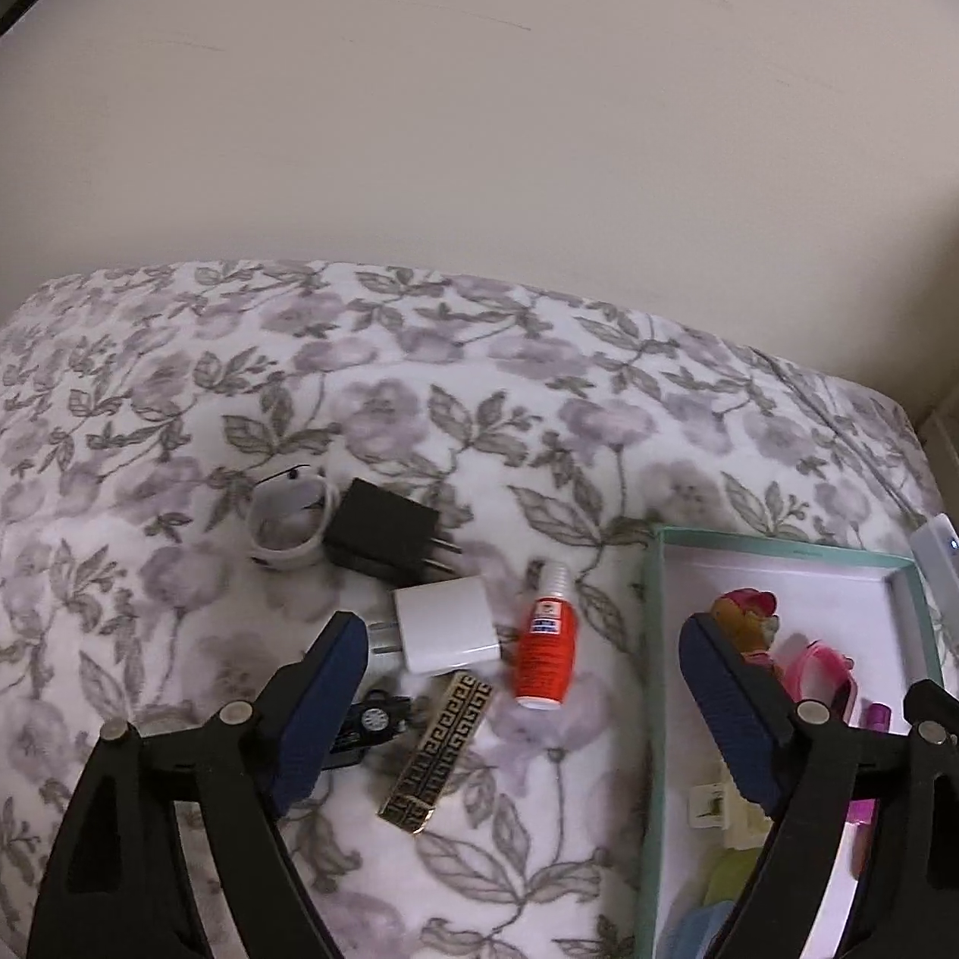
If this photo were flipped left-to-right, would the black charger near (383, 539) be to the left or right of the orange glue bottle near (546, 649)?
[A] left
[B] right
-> B
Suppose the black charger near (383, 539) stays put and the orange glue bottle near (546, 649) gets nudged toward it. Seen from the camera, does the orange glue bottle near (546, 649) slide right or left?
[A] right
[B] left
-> B
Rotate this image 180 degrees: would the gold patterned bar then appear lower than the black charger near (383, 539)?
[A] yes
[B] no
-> B
